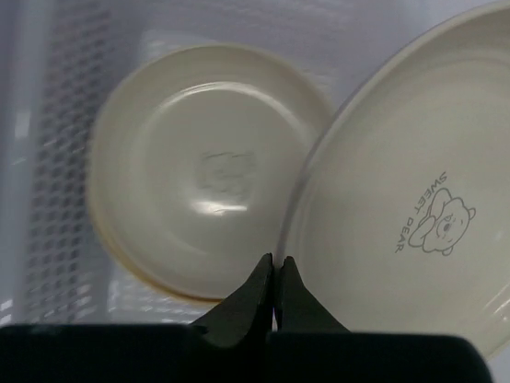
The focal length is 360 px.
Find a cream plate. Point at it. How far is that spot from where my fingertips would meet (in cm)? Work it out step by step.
Where the fingertips would meet: at (278, 261), depth ≈ 14.9 cm
Cream plate: at (203, 137), depth ≈ 30.4 cm
Forward = object depth - fingertip depth = 30.4 - 14.9 = 15.5 cm
Right of the fingertips ≈ -7.0 cm
Down from the fingertips ≈ -8.6 cm
Distance = sqrt(forward^2 + right^2 + down^2) = sqrt(15.5^2 + (-7.0)^2 + (-8.6)^2) = 19.1 cm
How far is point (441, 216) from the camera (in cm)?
18.3
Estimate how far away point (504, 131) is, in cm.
16.9
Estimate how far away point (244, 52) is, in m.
0.284
